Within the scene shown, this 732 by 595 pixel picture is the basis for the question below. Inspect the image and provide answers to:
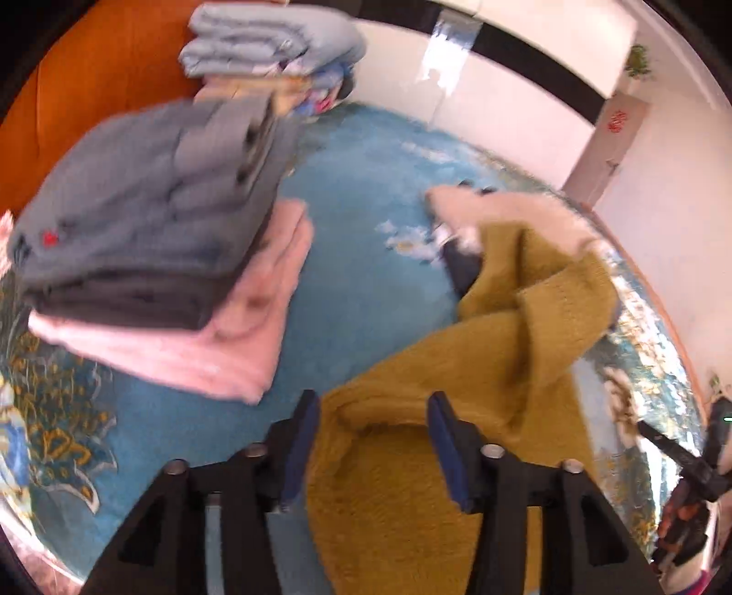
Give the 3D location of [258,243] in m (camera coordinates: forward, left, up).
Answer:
(0.209, 0.091, 0.064)

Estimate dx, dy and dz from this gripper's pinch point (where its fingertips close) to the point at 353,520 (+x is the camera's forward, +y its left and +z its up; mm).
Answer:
(27, 11, -101)

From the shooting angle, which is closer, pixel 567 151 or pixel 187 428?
pixel 187 428

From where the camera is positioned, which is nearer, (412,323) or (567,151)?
(412,323)

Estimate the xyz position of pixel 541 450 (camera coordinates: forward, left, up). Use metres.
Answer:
(0.206, -0.158, -0.119)

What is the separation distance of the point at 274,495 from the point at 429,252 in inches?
15.46

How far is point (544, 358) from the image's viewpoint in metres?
0.200

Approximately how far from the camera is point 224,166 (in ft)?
0.382

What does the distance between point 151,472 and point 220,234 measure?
18.1 cm

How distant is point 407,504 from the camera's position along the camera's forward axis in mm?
168

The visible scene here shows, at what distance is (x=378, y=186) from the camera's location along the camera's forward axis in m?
0.517

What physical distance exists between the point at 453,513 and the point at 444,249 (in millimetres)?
338

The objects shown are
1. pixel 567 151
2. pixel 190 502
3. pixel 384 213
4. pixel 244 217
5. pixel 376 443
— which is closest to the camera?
pixel 190 502

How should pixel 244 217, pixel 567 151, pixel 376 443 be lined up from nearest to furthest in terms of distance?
pixel 244 217
pixel 376 443
pixel 567 151

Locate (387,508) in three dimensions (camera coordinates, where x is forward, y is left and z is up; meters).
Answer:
(0.166, -0.011, -0.130)

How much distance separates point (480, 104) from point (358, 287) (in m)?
1.689

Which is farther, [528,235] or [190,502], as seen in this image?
[528,235]

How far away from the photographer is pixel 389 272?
354 millimetres

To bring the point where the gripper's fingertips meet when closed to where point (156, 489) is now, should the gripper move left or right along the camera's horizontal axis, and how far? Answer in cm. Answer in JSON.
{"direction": "left", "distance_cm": 6.0}

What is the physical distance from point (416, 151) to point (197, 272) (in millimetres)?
836

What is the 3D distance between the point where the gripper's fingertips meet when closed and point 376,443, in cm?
8.6

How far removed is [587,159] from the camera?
2.163 m

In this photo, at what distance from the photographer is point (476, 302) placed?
32.8 cm

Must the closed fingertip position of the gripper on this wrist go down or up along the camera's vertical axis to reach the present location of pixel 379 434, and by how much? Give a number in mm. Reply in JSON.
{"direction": "down", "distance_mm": 50}

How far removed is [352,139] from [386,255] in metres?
0.557

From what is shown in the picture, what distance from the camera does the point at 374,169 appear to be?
57.2cm

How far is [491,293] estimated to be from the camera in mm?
328
